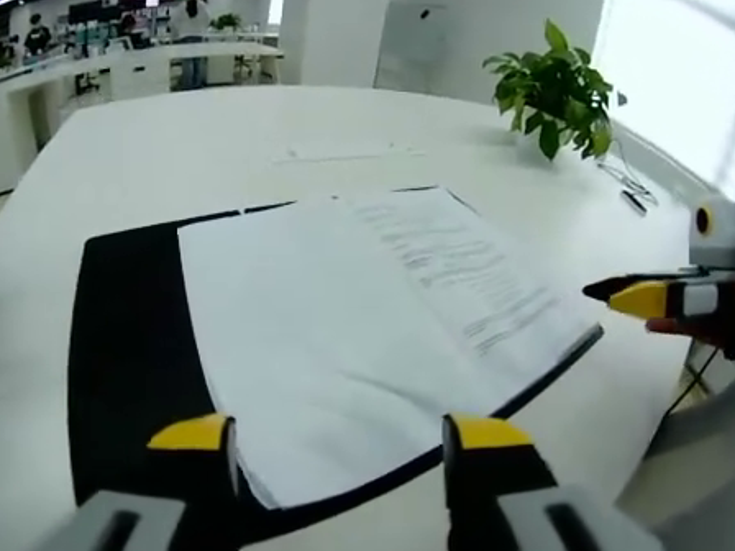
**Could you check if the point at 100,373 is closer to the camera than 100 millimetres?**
No.

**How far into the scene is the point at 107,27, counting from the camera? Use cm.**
Its depth is about 300.4 centimetres.

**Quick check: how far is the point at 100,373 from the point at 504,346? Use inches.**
I'd say 12.6 inches.

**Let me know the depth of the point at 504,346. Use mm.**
I'd say 274 millimetres.

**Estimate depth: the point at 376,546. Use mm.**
The depth is 152 millimetres.

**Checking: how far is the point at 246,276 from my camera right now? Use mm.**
Roughly 292 millimetres.

